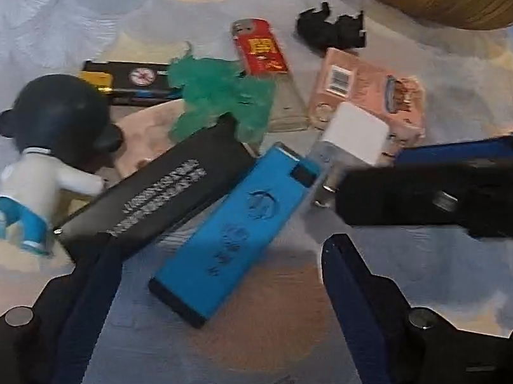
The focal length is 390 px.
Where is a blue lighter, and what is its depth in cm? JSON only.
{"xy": [233, 233], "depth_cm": 13.6}
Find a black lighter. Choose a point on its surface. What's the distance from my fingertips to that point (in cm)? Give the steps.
Where the fingertips would meet: pixel (218, 242), depth ≈ 13.1 cm
Black lighter: pixel (159, 201), depth ≈ 13.4 cm
Forward = object depth − fingertip depth = 13.4 − 13.1 = 0.3 cm
Right of the fingertips ≈ -2.1 cm
Down from the fingertips ≈ -1.3 cm
Distance = √(forward² + right² + down²) = √(0.3² + (-2.1)² + (-1.3)²) = 2.5 cm
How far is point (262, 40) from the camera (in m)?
0.207
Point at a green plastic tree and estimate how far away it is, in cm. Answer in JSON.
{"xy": [219, 92], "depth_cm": 16.0}
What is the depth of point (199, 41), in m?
0.214
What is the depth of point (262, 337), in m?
0.125
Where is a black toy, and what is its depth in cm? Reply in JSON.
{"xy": [329, 27], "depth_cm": 21.9}
